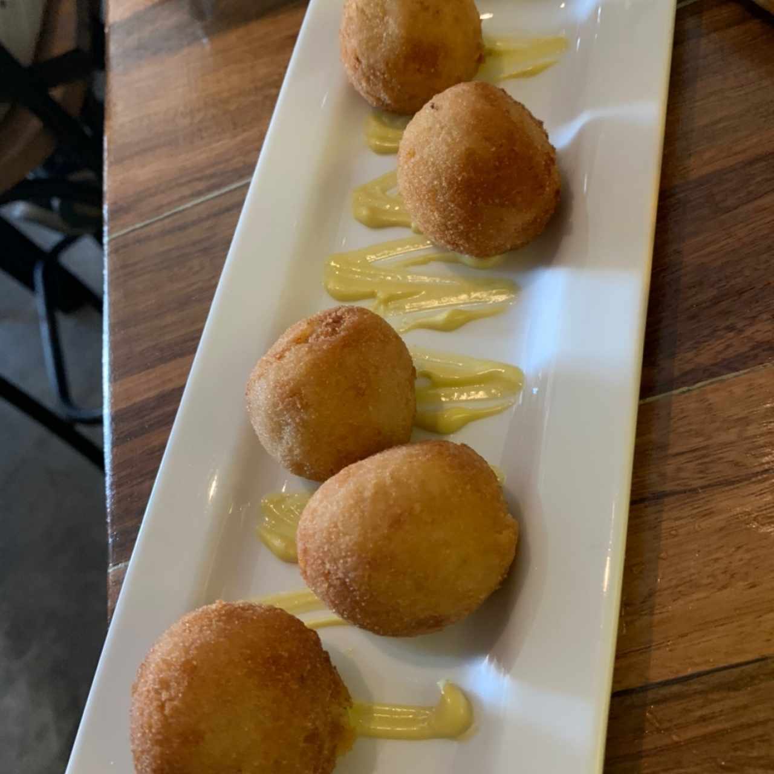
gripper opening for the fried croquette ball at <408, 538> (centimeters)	4.7
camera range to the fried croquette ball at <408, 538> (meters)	0.258
